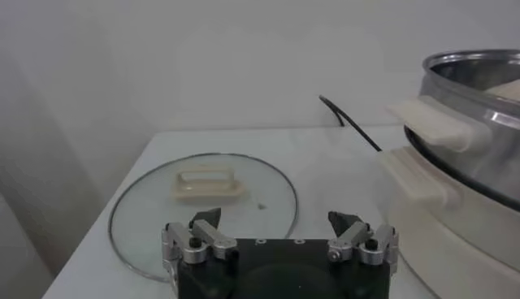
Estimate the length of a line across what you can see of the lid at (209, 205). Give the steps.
True size ≈ 28.2 cm
Edge pixels: (111, 242), (286, 178)
Apparent size = √((286 - 111)² + (242 - 178)²) = 186 px
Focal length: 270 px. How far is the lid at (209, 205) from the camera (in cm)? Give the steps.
Depth = focal length × true size / apparent size = 270 × 28.2 / 186 = 40.9 cm
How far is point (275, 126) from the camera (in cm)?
65.2
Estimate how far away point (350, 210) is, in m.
0.415
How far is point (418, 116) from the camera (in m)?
0.238
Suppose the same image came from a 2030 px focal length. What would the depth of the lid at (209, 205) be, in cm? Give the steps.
Depth = focal length × true size / apparent size = 2030 × 28.2 / 186 = 307.8 cm
